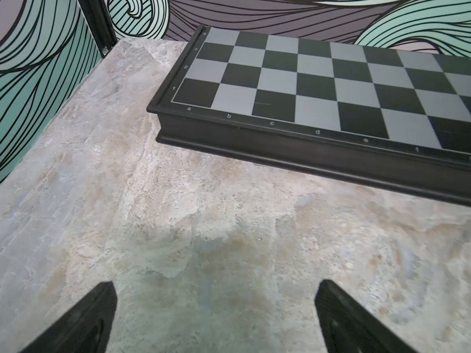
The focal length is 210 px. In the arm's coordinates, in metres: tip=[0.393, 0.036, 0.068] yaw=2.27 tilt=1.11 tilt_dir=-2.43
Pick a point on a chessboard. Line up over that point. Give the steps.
Chessboard: at (423, 105)
Going straight down, the gripper lands at: (216, 305)
Gap right in the picture: about 0.203 m
Gap up in the picture: about 0.151 m
Picture right, in the arm's axes = (cos(yaw), sin(yaw)) = (cos(2.27), sin(2.27)) = (-0.644, 0.765)
Picture up, in the arm's axes = (-sin(yaw), cos(yaw)) = (-0.765, -0.644)
Move = gap right * picture right + gap up * picture up = 0.203 * (-0.644, 0.765) + 0.151 * (-0.765, -0.644) = (-0.246, 0.058) m
New position = tip + move = (0.393, 0.036) + (-0.246, 0.058) = (0.147, 0.094) m
Distance to move = sqrt((-0.246)^2 + 0.058^2) = 0.253 m
Already lined up (within 0.02 m)? 0.253 >= 0.02, so no
